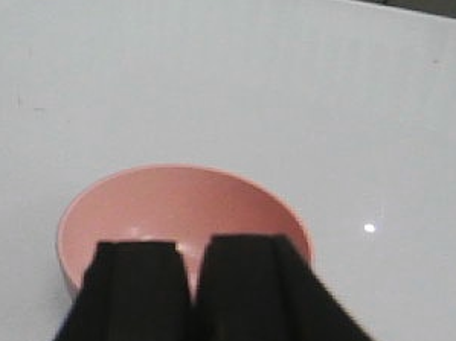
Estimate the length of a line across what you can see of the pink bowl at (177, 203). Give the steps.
True size ≈ 13.4 cm
Edge pixels: (58, 227), (304, 227)
Size in pixels = 304 - 58 = 246 px
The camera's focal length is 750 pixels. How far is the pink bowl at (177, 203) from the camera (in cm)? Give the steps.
Depth = focal length · true size / size in pixels = 750 · 13.4 / 246 = 40.9 cm
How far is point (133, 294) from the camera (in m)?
0.093
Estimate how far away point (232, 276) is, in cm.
10.0
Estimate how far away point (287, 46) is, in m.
0.757
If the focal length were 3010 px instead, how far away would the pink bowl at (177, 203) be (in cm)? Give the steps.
Depth = focal length · true size / size in pixels = 3010 · 13.4 / 246 = 164.0 cm
